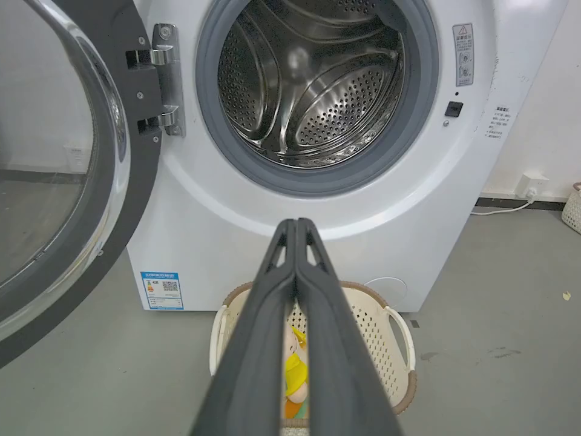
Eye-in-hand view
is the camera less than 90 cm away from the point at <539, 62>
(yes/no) yes
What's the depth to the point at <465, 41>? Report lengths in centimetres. 36.9 cm
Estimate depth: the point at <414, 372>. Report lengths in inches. 16.5 in
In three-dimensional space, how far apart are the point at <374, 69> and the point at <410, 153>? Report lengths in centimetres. 36.9 cm
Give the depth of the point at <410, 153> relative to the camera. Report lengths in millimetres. 462 mm
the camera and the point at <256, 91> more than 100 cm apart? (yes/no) no
